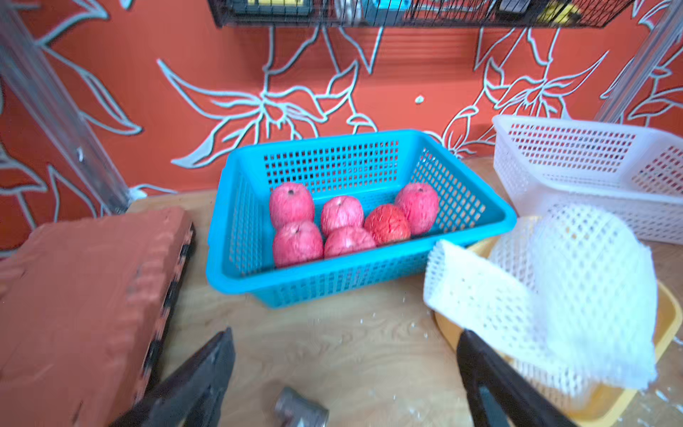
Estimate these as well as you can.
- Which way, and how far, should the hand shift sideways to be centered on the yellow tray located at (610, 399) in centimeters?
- 20.5 cm to the right.
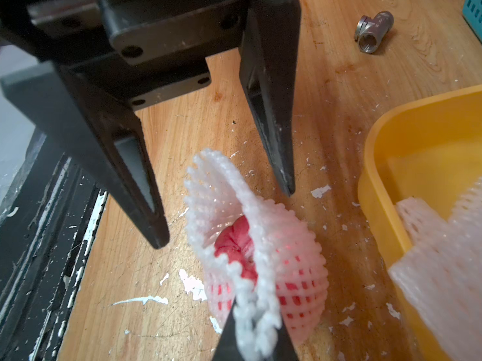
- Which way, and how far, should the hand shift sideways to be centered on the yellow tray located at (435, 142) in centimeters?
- 17.9 cm to the right.
